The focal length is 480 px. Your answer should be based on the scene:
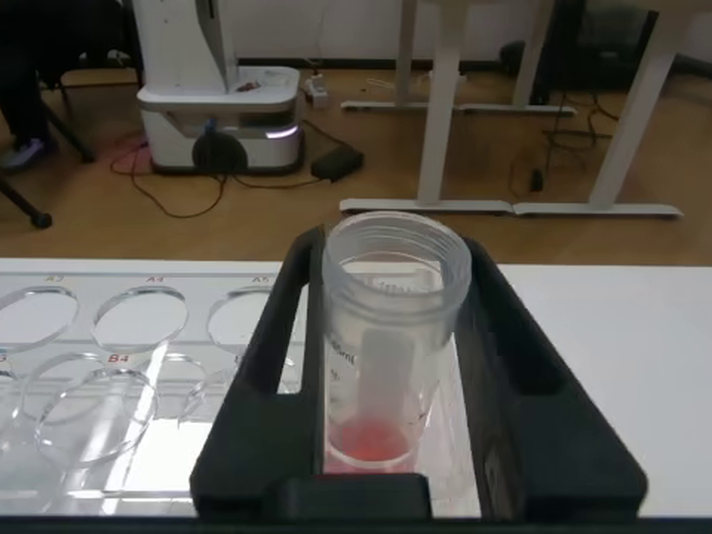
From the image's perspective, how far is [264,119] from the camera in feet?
5.753

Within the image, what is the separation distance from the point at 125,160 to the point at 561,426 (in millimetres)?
2107

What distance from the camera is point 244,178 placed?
180.3 centimetres

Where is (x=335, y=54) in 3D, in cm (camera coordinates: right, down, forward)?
(-12.4, -131.4, 294.6)

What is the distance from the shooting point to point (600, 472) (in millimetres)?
76

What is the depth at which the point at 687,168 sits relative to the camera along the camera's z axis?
1989 mm

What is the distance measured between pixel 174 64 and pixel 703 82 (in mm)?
2999

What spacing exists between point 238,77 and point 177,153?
14.82 inches

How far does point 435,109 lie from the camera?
142.7cm

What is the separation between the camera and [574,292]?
10.48 inches

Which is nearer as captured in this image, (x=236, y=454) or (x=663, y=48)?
(x=236, y=454)

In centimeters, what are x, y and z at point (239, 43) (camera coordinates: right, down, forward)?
(-71.0, -136.1, 289.2)

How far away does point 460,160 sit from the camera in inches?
78.25

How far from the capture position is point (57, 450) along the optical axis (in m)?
0.160

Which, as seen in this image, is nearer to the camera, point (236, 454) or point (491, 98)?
point (236, 454)

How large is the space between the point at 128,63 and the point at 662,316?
2.940 metres

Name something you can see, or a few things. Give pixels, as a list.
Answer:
- clear rack (73, 349)

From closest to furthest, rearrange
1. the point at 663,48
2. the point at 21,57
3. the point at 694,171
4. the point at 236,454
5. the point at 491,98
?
the point at 236,454 → the point at 663,48 → the point at 21,57 → the point at 694,171 → the point at 491,98
